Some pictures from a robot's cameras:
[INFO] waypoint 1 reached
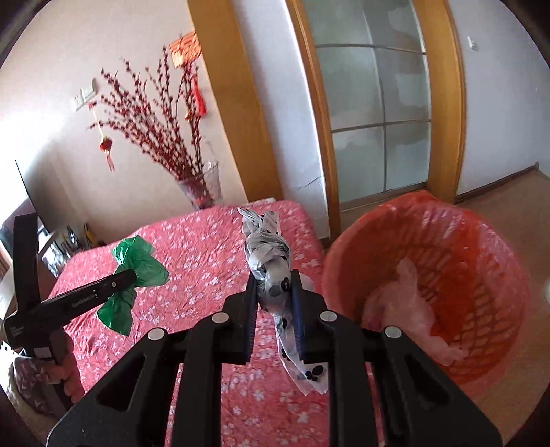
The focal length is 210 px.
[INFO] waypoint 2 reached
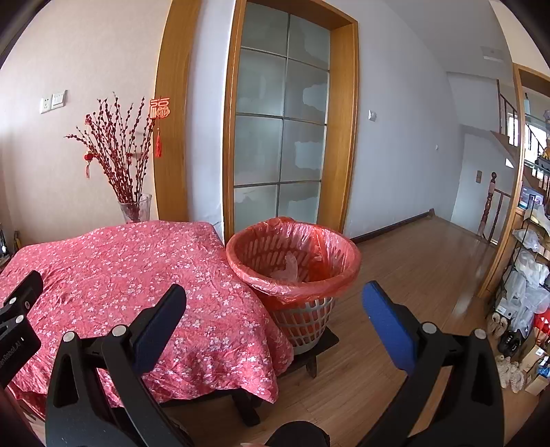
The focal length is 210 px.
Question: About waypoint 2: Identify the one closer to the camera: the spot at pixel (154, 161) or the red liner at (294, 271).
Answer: red liner at (294, 271)

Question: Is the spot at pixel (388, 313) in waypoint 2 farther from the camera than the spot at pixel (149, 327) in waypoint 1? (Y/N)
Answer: N

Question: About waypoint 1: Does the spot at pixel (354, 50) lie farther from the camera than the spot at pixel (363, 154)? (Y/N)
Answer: N

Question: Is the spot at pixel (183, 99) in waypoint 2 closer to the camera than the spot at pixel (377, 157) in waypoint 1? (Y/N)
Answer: Y

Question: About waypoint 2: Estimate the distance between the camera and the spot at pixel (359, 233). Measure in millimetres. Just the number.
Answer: 1967

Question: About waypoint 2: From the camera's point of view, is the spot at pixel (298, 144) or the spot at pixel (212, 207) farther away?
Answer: spot at pixel (298, 144)

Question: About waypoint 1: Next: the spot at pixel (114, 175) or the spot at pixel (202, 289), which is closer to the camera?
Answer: spot at pixel (202, 289)

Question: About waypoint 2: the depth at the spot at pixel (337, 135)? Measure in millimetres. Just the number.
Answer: 1562

